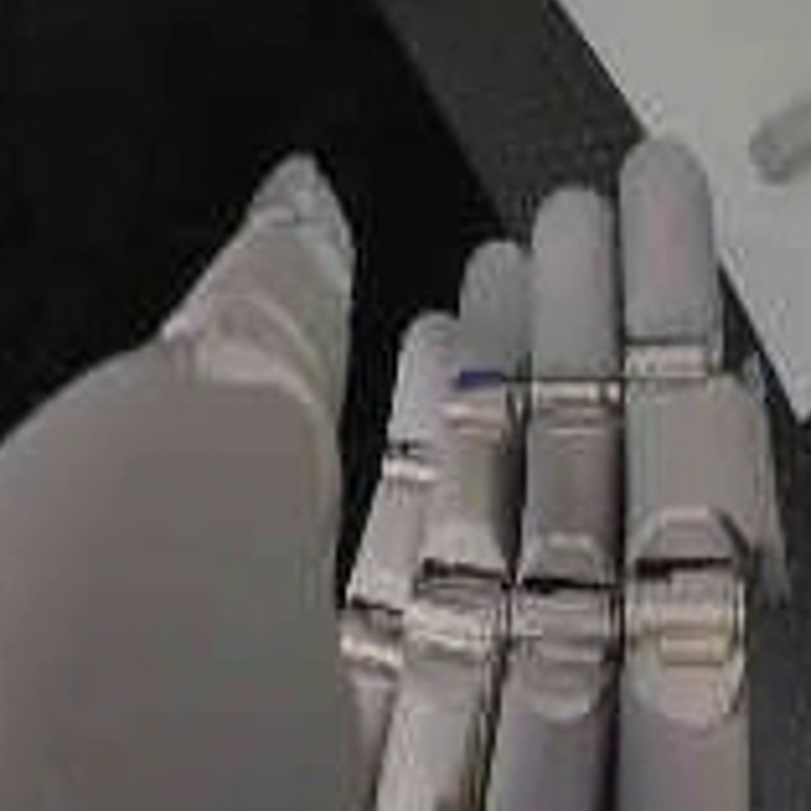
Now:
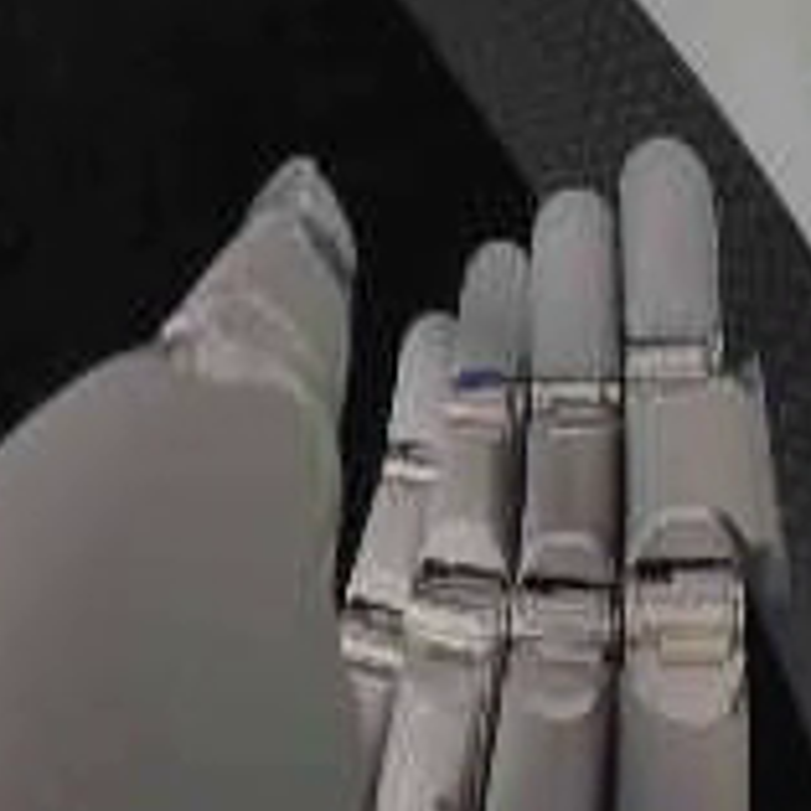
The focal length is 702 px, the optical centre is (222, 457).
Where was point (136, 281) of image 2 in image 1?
[135, 278]
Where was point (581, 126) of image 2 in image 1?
[545, 165]
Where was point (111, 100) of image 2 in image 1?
[111, 92]
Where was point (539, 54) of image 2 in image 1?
[511, 94]
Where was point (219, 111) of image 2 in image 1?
[216, 111]
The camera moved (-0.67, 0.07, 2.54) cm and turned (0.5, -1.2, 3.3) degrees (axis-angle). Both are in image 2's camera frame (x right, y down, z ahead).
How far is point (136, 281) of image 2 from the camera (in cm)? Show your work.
Same point in image 1: (135, 278)
Lens distortion: too large to triangulate
Estimated depth ≈ 92.8 cm
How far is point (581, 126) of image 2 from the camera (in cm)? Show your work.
Same point in image 1: (545, 165)
Lens distortion: too large to triangulate
Estimated depth ≈ 29.0 cm
